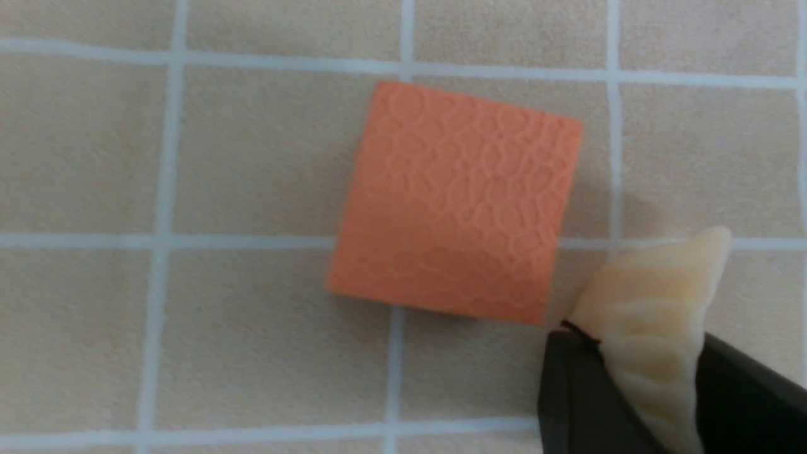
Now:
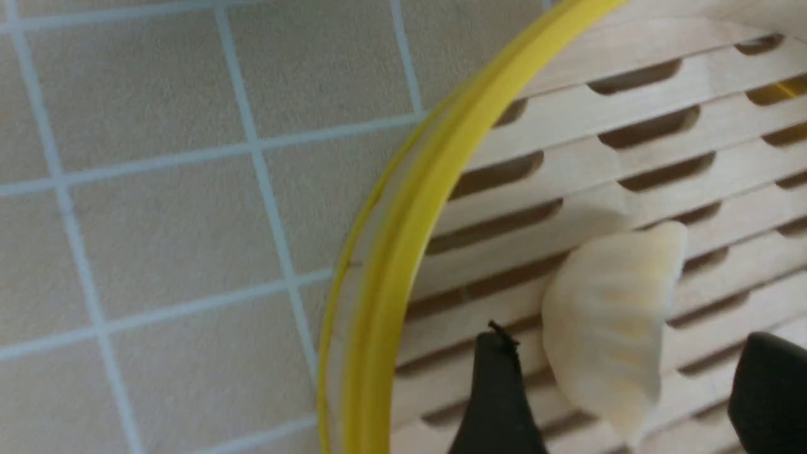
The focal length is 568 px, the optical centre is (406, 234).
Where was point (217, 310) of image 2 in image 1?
out of view
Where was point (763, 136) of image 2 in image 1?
out of view
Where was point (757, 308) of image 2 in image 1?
out of view
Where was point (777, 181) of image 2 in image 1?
out of view
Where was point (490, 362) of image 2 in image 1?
on the gripper
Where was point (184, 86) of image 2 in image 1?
out of view
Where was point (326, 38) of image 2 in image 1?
out of view
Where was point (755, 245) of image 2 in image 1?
out of view
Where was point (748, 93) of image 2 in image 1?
out of view
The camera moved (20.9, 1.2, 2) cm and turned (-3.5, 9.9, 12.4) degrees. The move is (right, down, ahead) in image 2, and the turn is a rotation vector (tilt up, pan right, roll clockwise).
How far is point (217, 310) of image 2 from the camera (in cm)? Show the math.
Match in image 1: out of view, so can't triangulate
Depth by eye ~ 15.3 cm
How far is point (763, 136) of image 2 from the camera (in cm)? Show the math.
Match in image 1: out of view, so can't triangulate
Depth by eye ~ 17.3 cm
